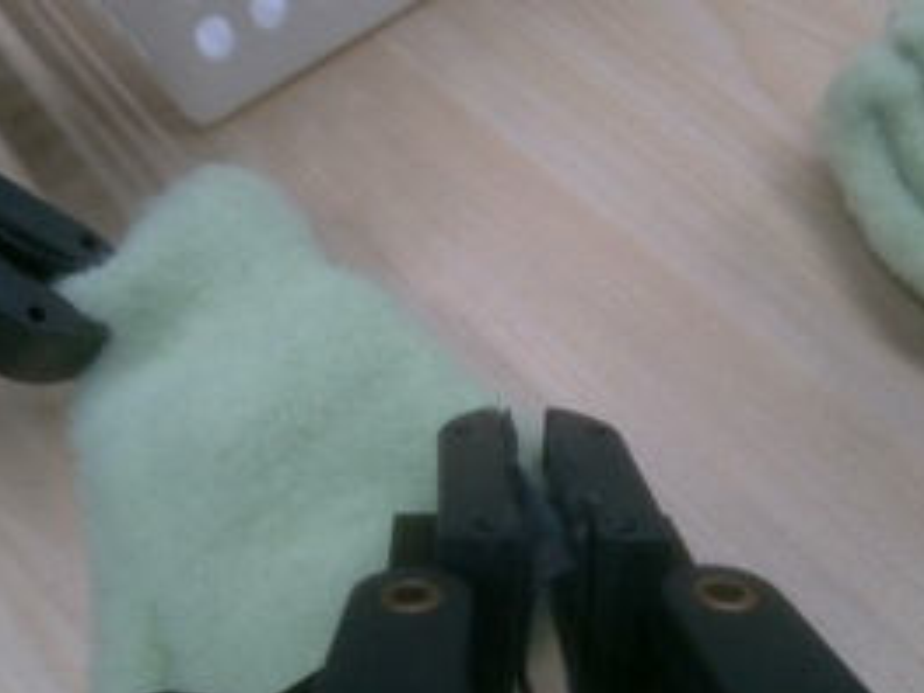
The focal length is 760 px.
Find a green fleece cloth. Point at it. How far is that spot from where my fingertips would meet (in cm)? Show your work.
Where the fingertips would meet: at (510, 464), depth ≈ 11.2 cm
Green fleece cloth: at (267, 393), depth ≈ 11.1 cm
Ahead = object depth - fingertip depth = 11.1 - 11.2 = -0.1 cm
Right of the fingertips ≈ -3.5 cm
Down from the fingertips ≈ -1.0 cm
Total distance = sqrt(ahead^2 + right^2 + down^2) = sqrt((-0.1)^2 + (-3.5)^2 + (-1.0)^2) = 3.6 cm
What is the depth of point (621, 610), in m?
0.075
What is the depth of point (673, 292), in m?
0.155
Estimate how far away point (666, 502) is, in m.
0.136
